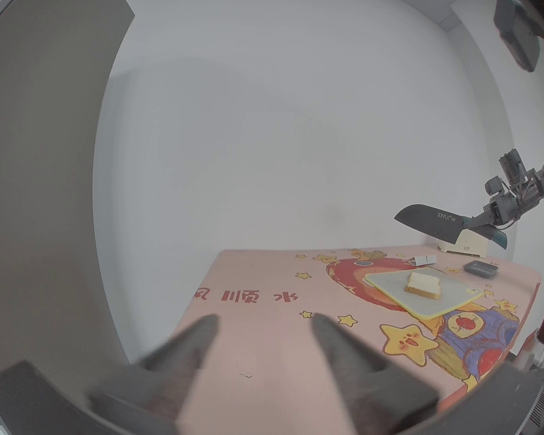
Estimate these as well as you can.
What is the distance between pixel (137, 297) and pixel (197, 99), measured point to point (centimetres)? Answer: The direct distance between pixel (137, 297) and pixel (197, 99) works out to 82.8 cm.
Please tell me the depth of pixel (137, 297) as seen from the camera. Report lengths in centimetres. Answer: From where the picture was taken, pixel (137, 297) is about 56.1 cm away.
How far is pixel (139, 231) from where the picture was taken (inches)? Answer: Pixel (139, 231) has a depth from the camera of 21.9 in.
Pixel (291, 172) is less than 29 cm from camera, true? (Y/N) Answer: N
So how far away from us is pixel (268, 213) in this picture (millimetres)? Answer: From the lens, pixel (268, 213) is about 622 mm away.
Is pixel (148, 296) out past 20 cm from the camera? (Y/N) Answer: Y
